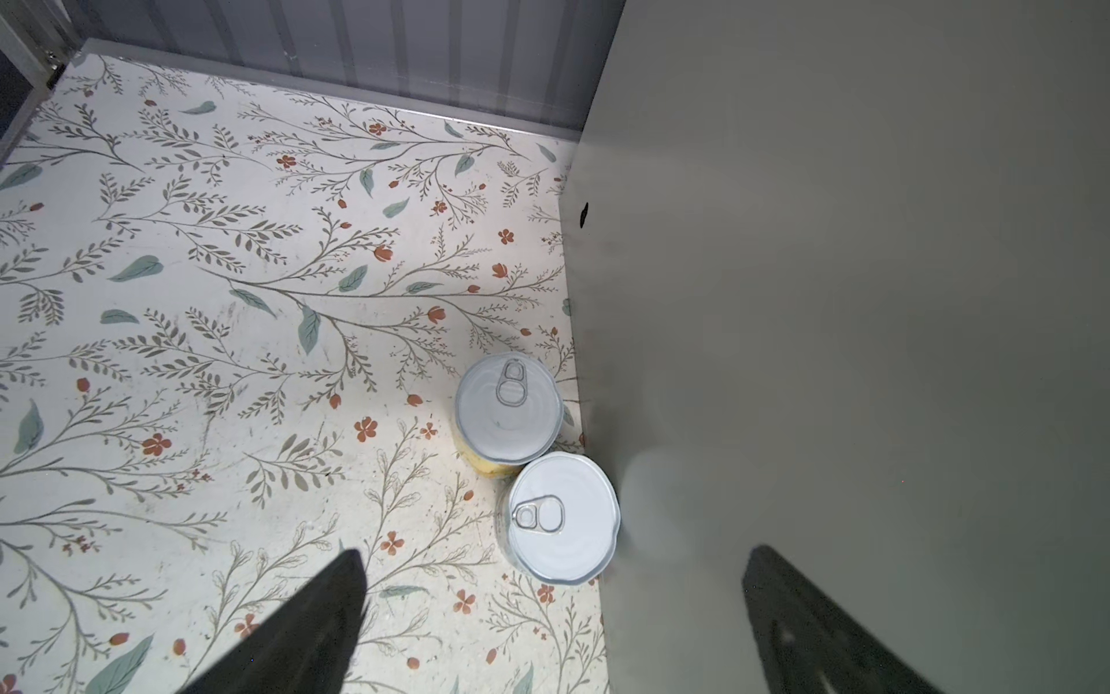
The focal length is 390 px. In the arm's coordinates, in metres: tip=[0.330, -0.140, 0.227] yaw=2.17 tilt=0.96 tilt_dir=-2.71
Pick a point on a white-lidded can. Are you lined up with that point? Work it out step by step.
White-lidded can: pixel (557, 509)
Where the gripper would land, going straight down: (482, 565)
Error right in the picture: about 0.040 m
Error up in the picture: about 0.030 m
Picture right, in the arm's axes = (cos(yaw), sin(yaw)) = (cos(2.17), sin(2.17)) = (-0.564, 0.826)
Picture up, in the arm's axes = (-sin(yaw), cos(yaw)) = (-0.826, -0.564)
Move = error right * picture right + error up * picture up = 0.040 * (-0.564, 0.826) + 0.030 * (-0.826, -0.564) = (-0.047, 0.016) m
New position = tip + move = (0.330, -0.140) + (-0.047, 0.016) = (0.283, -0.124) m
Length of the move = sqrt((-0.047)^2 + 0.016^2) = 0.050 m
Lined up (within 0.02 m)? 0.050 >= 0.02, so no
